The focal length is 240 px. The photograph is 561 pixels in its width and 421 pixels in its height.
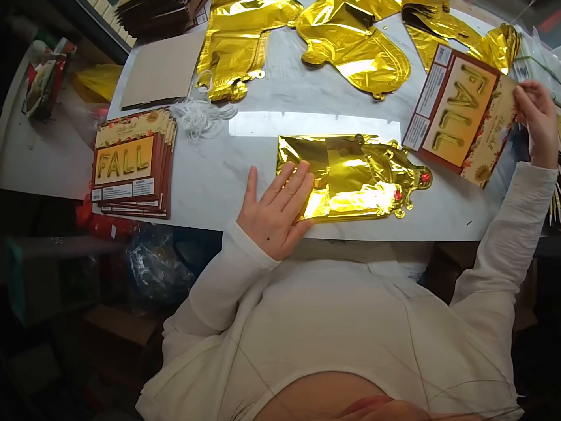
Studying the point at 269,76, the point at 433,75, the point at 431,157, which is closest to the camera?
the point at 433,75

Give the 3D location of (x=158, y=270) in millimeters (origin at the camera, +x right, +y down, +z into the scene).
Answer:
(-420, 204, 735)

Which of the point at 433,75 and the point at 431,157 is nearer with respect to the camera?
the point at 433,75

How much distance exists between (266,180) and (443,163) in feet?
0.970

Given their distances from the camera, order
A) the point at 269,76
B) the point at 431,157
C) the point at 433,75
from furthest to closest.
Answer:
the point at 269,76 > the point at 431,157 > the point at 433,75

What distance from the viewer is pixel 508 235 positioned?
24.6 centimetres

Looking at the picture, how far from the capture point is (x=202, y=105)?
0.393 meters

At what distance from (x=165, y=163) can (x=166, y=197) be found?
0.197 ft

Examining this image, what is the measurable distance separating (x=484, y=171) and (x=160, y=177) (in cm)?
54.6

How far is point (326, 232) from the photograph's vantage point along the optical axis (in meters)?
0.376

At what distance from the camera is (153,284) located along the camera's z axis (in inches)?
29.64

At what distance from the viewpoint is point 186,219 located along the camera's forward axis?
1.298 ft

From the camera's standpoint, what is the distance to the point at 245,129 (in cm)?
205.4

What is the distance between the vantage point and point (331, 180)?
0.373 meters

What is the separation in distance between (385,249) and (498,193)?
0.927 feet

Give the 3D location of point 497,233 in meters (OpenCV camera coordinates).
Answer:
(0.339, 0.043, 0.269)

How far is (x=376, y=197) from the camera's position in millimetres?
357

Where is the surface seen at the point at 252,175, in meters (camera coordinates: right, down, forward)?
(-0.045, -0.054, 0.378)

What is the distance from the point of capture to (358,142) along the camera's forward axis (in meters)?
0.360

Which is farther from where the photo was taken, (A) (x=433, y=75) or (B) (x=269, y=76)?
(B) (x=269, y=76)

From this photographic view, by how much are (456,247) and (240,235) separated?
0.745 m

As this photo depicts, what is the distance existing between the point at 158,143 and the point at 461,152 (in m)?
0.515
